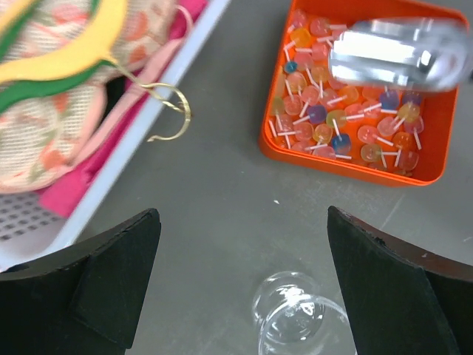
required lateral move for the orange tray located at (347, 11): right
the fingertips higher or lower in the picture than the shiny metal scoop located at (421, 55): lower
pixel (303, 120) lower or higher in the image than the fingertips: higher
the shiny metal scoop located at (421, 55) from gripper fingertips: 21.0 cm
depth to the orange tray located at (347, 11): 32.2 cm
